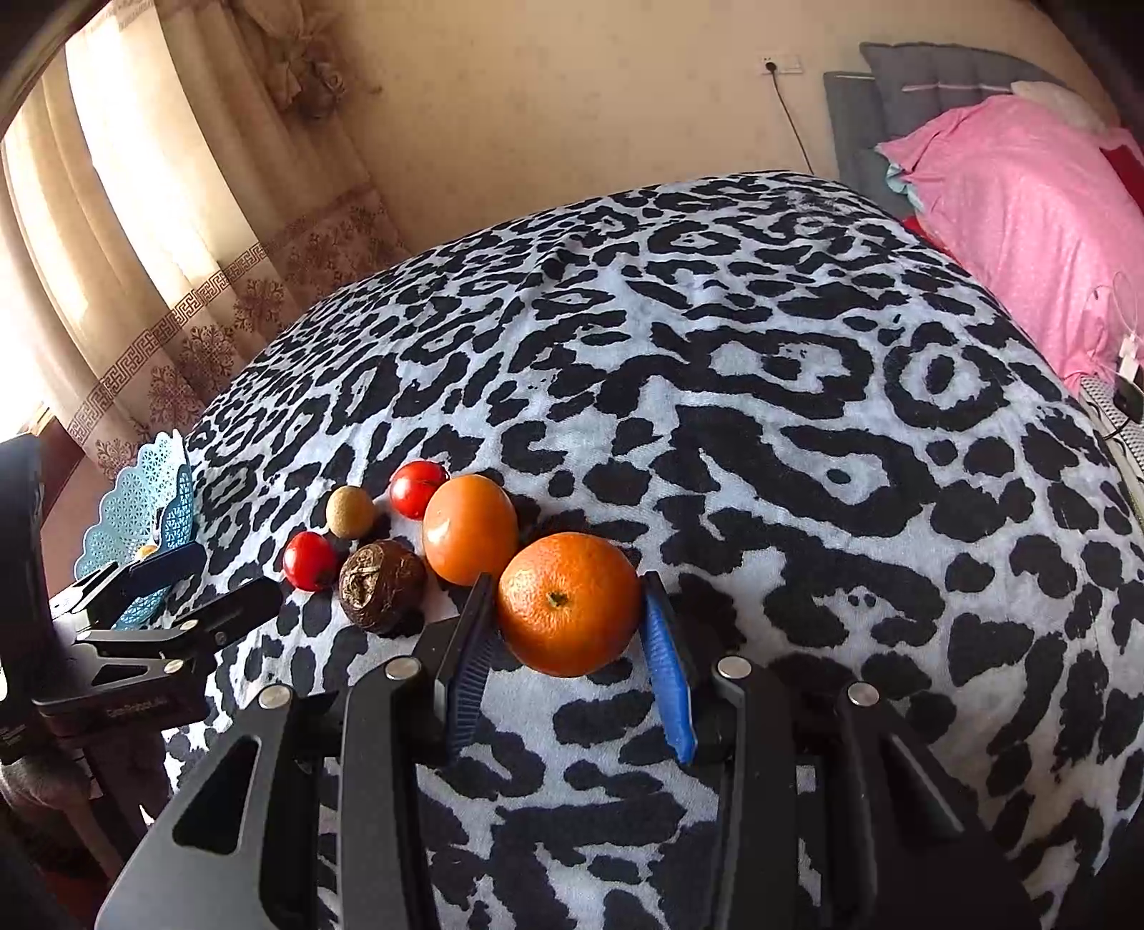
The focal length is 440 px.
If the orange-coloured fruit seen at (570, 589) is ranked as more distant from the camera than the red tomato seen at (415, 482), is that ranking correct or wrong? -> wrong
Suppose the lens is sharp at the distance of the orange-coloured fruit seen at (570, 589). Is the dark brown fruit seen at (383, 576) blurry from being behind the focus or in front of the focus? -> behind the focus
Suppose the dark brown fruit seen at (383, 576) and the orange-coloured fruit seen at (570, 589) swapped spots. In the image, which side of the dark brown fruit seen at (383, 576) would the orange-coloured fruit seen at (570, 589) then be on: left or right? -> left
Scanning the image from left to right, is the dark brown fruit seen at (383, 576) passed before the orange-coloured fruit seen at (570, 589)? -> yes
